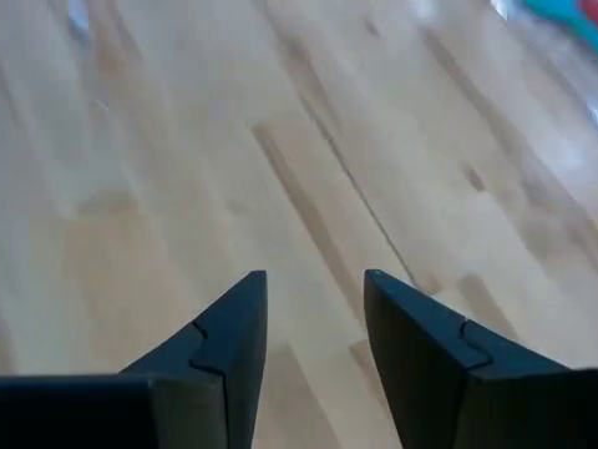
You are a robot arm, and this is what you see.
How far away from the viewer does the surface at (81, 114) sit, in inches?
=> Roughly 10.1 in.
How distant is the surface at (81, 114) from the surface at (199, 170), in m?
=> Roughly 0.086 m.
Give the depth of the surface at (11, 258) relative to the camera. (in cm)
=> Roughly 22.4 cm.
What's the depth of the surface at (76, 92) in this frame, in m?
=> Roughly 0.262 m.
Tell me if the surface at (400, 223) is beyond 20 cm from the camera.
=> Yep.
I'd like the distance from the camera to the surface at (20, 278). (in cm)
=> Roughly 22.1 cm.
